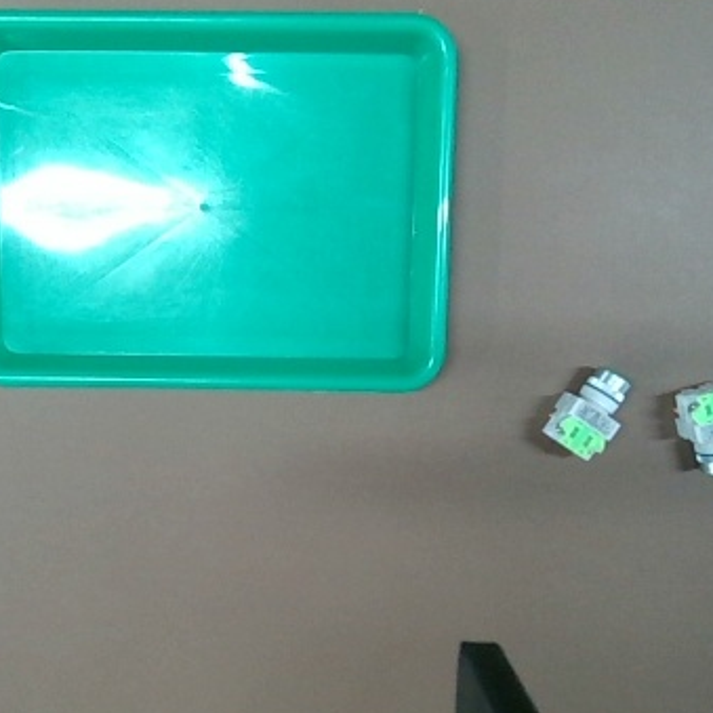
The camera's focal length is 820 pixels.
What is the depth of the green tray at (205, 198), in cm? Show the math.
Real size ≈ 25.0 cm
Opposite edges: (200, 385), (205, 13)
Size in the image = √((205 − 200)² + (385 − 13)²) = 372 px
Depth = focal length × real size / size in the image = 820 × 25.0 / 372 = 55.1 cm
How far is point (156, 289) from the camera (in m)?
0.588
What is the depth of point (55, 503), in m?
0.612
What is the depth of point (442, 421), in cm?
60.2
